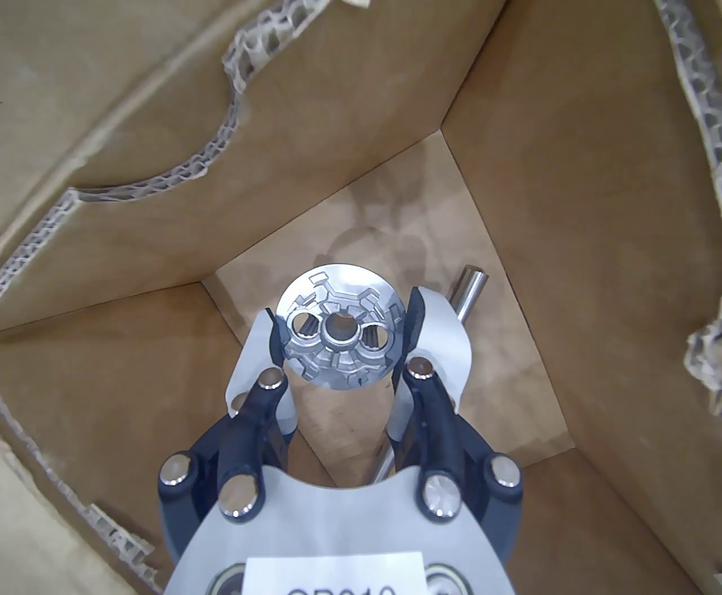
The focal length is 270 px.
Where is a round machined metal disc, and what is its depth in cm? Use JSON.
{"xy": [347, 341], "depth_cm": 11.9}
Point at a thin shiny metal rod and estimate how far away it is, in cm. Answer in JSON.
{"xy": [467, 290], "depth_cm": 20.2}
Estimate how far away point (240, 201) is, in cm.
12.3
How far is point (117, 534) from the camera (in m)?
0.104
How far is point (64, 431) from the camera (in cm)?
10.5
